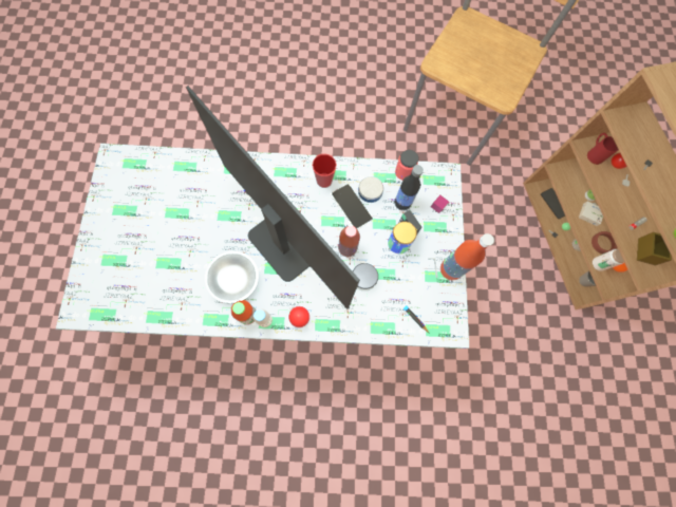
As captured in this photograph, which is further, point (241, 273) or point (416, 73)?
point (416, 73)

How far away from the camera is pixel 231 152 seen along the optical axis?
38.95 inches

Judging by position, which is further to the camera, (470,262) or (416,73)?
(416,73)

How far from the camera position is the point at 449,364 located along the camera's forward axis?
1810 mm

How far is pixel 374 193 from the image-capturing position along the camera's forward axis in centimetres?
132.8

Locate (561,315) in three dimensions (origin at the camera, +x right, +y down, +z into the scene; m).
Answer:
(1.051, 0.291, 1.892)

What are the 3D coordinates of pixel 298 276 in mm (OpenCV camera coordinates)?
(-126, 72, 1276)

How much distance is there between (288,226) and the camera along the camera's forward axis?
1024mm

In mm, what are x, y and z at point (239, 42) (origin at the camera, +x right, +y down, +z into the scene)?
(-559, -1193, 2276)

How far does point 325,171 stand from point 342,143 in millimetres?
812

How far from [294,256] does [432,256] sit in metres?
0.449

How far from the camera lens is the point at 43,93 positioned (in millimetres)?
2139

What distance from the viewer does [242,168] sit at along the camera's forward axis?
101.6 centimetres

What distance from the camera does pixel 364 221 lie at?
1328 millimetres

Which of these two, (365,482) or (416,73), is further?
(416,73)

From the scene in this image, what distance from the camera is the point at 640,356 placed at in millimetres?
1850

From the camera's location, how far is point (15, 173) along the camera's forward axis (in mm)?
2003

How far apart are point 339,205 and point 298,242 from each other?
32.4 cm

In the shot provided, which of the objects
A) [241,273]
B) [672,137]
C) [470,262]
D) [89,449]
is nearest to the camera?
[470,262]

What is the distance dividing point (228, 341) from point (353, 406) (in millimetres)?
621

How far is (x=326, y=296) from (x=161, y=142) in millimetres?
1398

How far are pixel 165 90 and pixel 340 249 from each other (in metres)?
1.571

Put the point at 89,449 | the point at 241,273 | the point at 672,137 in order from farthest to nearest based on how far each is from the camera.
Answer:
the point at 672,137 → the point at 89,449 → the point at 241,273
